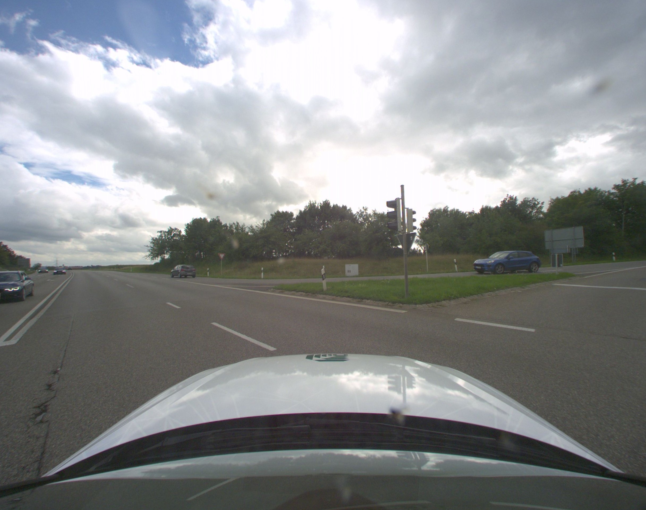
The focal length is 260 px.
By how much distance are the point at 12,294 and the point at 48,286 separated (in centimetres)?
1372

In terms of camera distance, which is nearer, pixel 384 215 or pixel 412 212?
pixel 412 212

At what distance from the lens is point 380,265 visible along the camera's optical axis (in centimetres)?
2819

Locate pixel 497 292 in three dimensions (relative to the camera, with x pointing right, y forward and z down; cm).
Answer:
(665, 981, 142)

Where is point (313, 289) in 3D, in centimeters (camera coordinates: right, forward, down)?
(-44, 1149, 152)

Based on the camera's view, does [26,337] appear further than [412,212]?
No

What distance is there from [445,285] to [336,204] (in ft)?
157

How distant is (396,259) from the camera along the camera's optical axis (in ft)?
108

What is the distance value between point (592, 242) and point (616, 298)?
40.1 metres

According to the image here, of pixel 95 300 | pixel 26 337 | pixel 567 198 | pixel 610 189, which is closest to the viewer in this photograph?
pixel 26 337

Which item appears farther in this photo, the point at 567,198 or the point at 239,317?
the point at 567,198

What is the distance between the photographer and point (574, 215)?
33188 millimetres

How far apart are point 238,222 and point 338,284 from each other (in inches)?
1955

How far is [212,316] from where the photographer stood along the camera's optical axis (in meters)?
7.31

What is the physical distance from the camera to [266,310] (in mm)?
7806

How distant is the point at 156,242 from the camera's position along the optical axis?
62.0 metres

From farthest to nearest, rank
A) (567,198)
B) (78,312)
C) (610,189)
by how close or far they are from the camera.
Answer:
(610,189), (567,198), (78,312)

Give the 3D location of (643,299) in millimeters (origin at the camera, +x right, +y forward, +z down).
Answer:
(9517, 7633, 1316)

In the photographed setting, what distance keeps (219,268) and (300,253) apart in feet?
54.2

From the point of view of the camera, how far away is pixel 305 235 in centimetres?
5116

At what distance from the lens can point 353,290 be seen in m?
10.0

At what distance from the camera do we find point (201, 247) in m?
50.6

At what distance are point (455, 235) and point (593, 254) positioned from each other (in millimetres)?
16887
